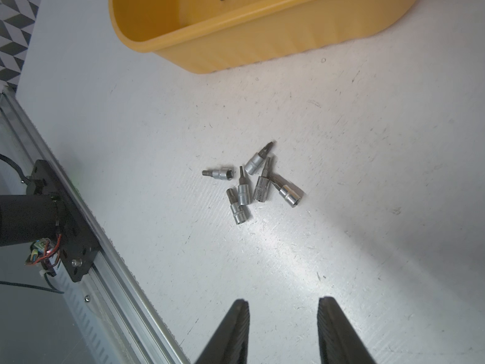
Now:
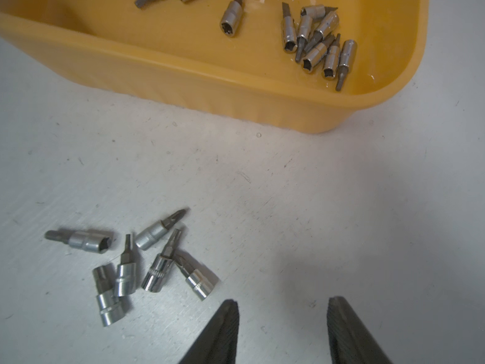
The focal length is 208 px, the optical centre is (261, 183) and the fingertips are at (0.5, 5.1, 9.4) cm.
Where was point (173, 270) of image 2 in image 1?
[270, 186]
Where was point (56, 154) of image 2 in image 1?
[199, 125]
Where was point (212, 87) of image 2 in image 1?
[269, 23]
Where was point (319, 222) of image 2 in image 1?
[398, 127]
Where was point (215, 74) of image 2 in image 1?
[264, 5]
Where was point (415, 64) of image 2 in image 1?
out of view
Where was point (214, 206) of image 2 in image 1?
[293, 135]
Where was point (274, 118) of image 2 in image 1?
[330, 34]
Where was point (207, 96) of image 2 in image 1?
[270, 39]
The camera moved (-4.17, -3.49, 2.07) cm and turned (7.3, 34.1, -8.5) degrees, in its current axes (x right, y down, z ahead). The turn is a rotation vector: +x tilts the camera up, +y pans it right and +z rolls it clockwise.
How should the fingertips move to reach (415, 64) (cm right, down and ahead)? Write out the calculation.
Same point in image 1: out of view, so can't triangulate
Depth ≈ 11.5 cm
Right of the camera ≈ 8.5 cm
Down from the camera ≈ -6.2 cm
Offset = (right, down, depth) - fingertips = (8.5, -6.2, 11.5) - (0.5, 5.1, 9.4) = (8.0, -11.3, 2.1) cm
Between the fingers? no
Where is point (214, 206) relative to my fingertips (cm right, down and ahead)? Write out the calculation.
Same point in image 1: (293, 135)
Lens distortion: small, but non-square pixels can throw off triangulation
Depth ≈ 15.0 cm
Right of the camera ≈ -3.4 cm
Down from the camera ≈ 1.5 cm
Offset = (right, down, depth) - fingertips = (-3.4, 1.5, 15.0) - (0.5, 5.1, 9.4) = (-3.9, -3.6, 5.6) cm
Between the fingers? no
